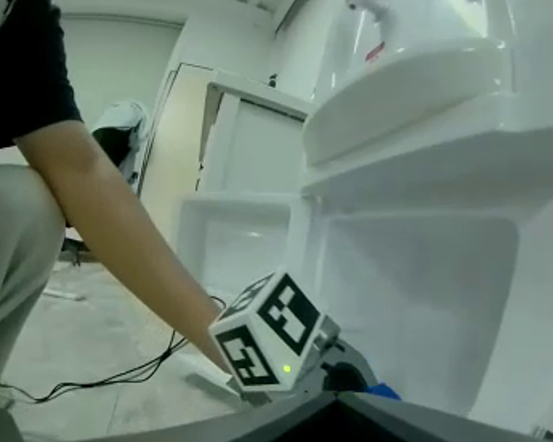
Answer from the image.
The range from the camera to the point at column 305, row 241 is 32.4 cm.
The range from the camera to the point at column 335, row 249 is 31.8 cm.
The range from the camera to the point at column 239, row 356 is 17.6 cm.
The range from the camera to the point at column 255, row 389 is 17.2 cm.
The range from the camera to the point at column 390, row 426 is 5.4 cm.
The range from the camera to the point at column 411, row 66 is 11.9 cm.
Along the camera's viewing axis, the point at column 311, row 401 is 8.0 cm out.
